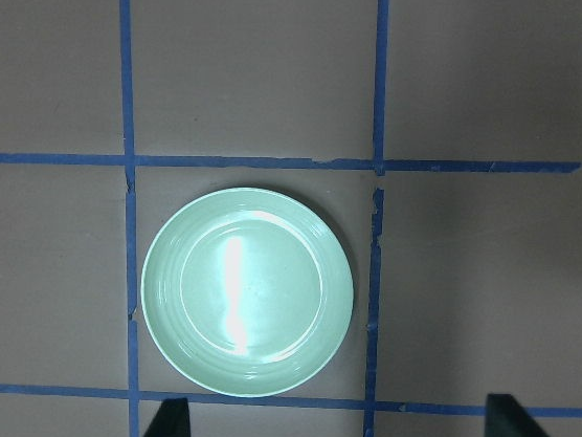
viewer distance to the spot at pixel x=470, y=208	46 centimeters
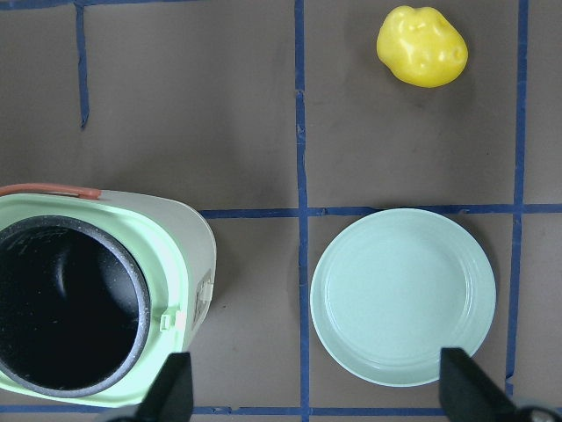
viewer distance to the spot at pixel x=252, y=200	47 centimeters
